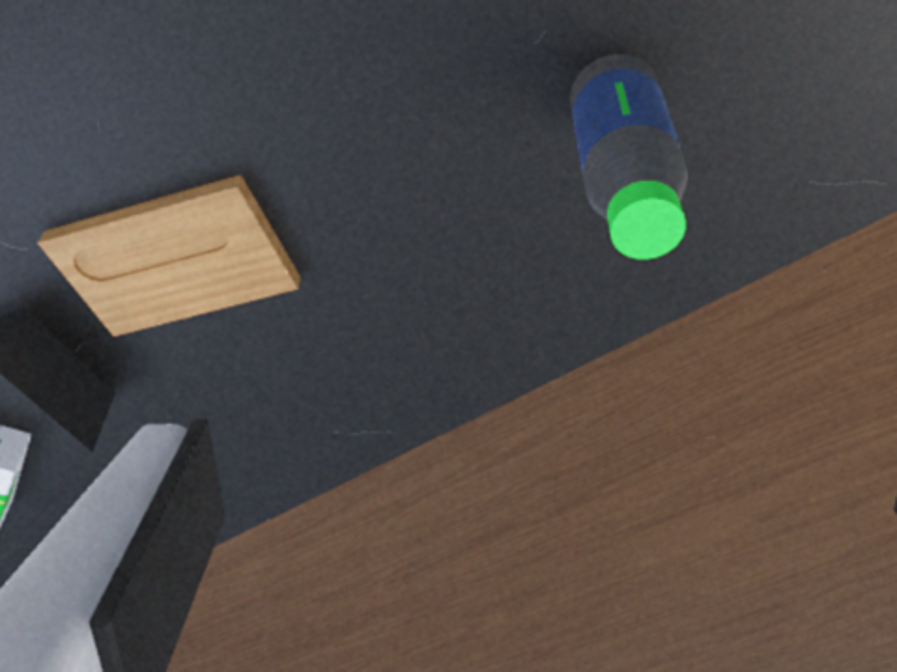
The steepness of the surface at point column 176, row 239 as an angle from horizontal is 0 deg.
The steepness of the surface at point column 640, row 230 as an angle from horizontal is 0 deg.
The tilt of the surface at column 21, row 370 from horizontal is 90 deg.
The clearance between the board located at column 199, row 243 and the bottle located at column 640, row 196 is 0.176 m.
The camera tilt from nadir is 43 deg.
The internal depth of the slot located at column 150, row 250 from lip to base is 0.003 m.
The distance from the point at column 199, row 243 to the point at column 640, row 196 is 0.259 m.
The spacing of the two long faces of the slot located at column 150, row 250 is 0.023 m.
